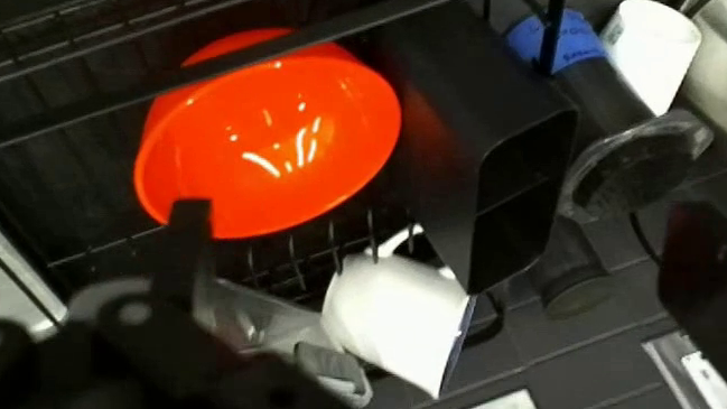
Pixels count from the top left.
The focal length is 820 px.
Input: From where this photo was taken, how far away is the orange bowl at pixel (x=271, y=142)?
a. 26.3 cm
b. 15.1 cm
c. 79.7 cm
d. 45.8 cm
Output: d
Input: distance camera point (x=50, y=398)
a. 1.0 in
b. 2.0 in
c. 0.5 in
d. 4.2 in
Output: d
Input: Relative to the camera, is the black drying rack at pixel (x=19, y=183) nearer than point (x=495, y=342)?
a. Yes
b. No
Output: a
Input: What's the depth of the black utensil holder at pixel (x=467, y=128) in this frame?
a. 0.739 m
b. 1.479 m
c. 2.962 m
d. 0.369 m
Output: d
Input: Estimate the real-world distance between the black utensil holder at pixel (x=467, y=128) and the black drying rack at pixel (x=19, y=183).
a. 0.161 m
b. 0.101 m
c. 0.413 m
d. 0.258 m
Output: d
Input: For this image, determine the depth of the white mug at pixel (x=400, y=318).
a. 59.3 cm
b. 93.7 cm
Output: a
